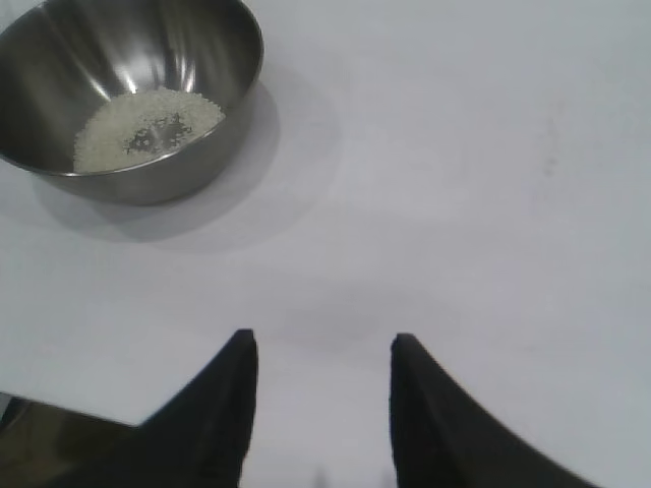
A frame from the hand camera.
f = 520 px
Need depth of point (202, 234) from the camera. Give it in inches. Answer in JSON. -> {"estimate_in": 15.2}
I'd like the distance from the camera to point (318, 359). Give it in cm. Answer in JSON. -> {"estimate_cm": 33.0}
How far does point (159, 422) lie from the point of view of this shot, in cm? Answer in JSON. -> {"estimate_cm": 8.1}
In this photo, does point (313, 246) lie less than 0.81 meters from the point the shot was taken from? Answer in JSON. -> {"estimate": true}
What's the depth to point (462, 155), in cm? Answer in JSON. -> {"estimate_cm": 41.1}
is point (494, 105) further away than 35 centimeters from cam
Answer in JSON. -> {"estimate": true}
